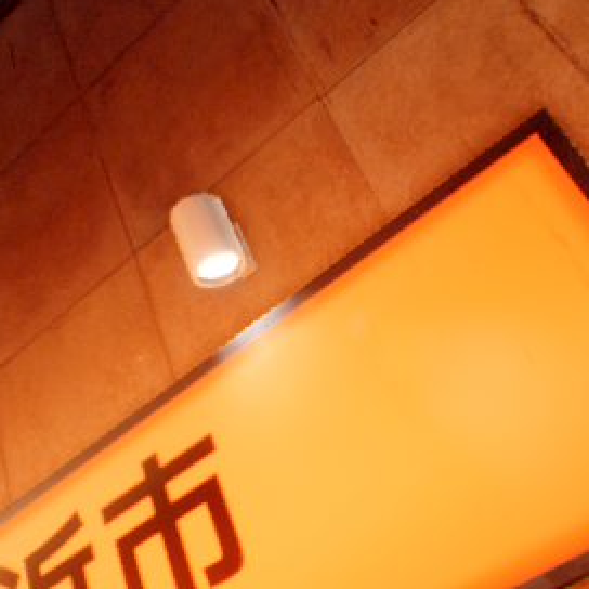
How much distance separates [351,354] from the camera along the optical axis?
312cm

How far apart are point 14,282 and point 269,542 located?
297 cm

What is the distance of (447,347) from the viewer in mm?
2873

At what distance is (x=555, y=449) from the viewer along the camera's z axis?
2.53m

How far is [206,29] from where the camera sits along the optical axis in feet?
15.1

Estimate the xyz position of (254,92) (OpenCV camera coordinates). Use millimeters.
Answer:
(-228, -1208, 4199)

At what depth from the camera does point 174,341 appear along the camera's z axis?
4.04 m

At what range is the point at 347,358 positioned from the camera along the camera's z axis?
3.13 meters

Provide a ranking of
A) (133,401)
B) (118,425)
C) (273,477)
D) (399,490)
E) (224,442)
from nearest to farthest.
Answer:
(399,490), (273,477), (224,442), (118,425), (133,401)

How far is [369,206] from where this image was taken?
3.52 m

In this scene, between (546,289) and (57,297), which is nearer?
(546,289)

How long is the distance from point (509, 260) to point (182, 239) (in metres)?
1.65

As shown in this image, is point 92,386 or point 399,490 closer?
point 399,490

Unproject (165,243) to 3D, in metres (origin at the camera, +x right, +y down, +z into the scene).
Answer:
(-0.78, -0.31, 4.29)

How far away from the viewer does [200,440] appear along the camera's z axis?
11.4 feet

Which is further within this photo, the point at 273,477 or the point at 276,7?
the point at 276,7

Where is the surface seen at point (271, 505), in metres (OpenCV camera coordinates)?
(-0.10, 0.97, 3.15)

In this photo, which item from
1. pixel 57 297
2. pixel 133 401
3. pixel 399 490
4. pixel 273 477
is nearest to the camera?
pixel 399 490

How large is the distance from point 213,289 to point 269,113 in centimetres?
108

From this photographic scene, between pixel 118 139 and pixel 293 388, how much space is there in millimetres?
2476

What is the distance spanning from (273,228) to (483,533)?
1969mm

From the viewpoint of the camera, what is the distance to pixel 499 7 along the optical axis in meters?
3.40

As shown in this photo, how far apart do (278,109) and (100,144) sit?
152 centimetres
